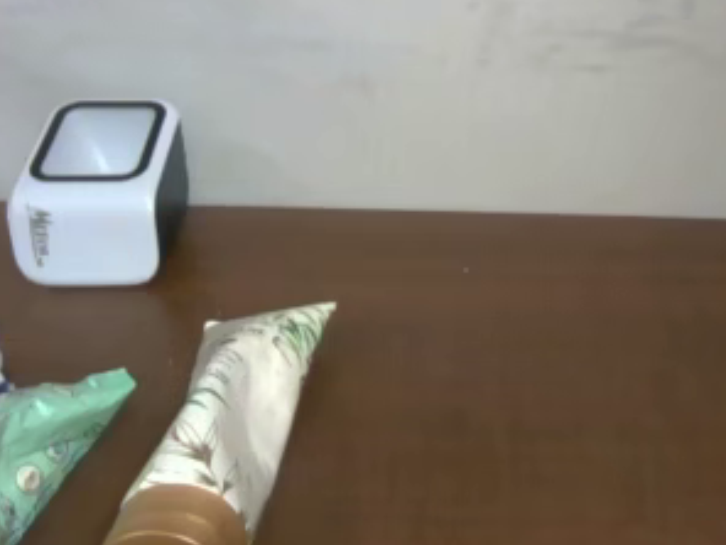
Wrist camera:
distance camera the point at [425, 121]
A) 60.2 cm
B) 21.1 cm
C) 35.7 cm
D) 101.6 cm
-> A) 60.2 cm
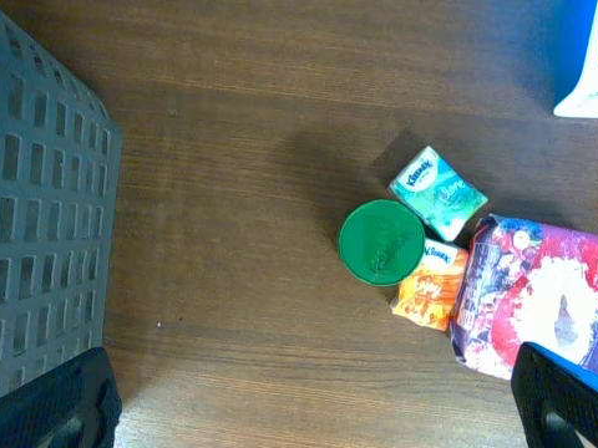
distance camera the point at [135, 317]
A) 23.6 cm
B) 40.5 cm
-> B) 40.5 cm
